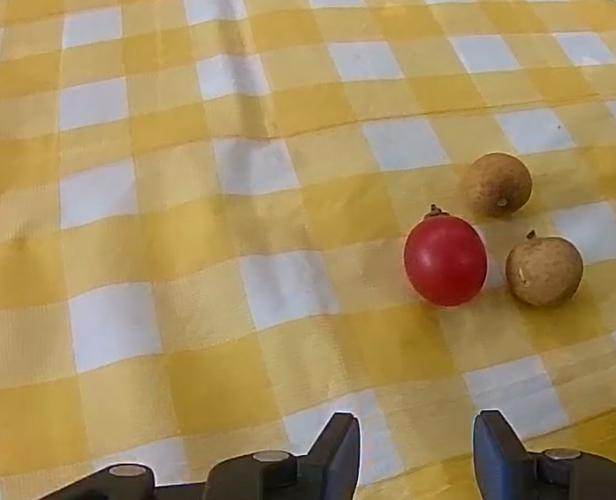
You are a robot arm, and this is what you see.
The camera is separated from pixel (72, 386) by 20.0 cm.
The camera sees pixel (372, 243) at a depth of 23.8 cm.
The distance separating pixel (152, 91) and pixel (492, 276) is roughly 16.3 cm.
Checking pixel (612, 38) against pixel (152, 91), the farther from the camera turns out to be pixel (612, 38).
Comparing how far pixel (138, 356) and pixel (594, 95) are from the camera, the nearer is pixel (138, 356).
Pixel (492, 276) lies at roughly 23.3 cm from the camera.
